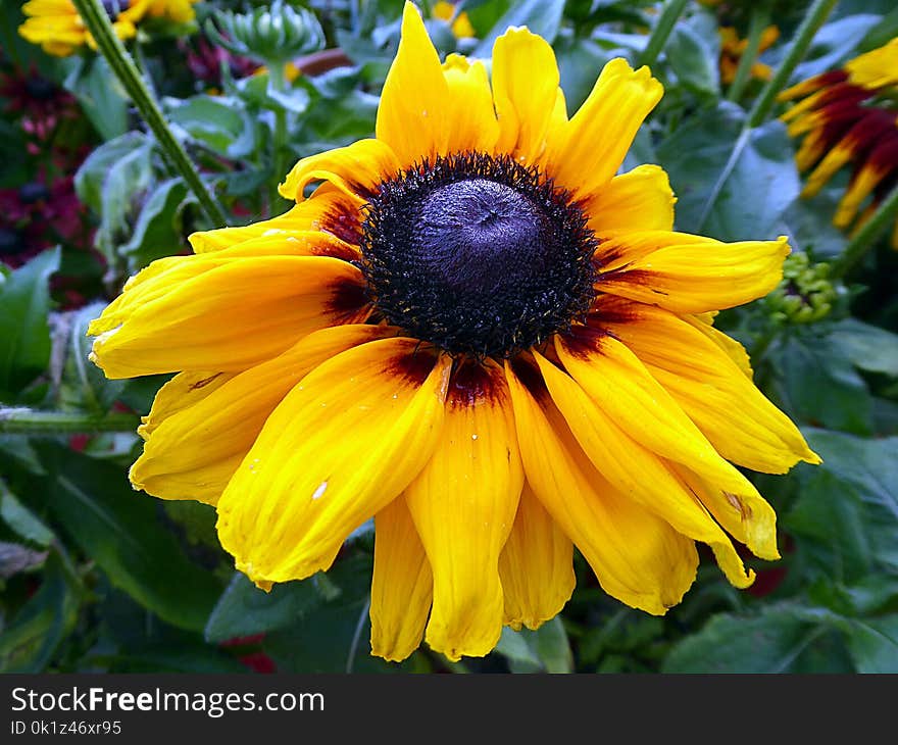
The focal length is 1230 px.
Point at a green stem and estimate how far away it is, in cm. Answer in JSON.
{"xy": [277, 140], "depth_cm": 21.2}
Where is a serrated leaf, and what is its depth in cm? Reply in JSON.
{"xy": [743, 182], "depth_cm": 20.6}
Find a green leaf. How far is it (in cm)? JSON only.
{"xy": [126, 538], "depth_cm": 20.5}
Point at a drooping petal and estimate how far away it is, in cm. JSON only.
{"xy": [468, 510], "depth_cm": 14.3}
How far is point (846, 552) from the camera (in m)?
0.192
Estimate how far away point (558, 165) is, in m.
0.166
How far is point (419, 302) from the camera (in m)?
0.153
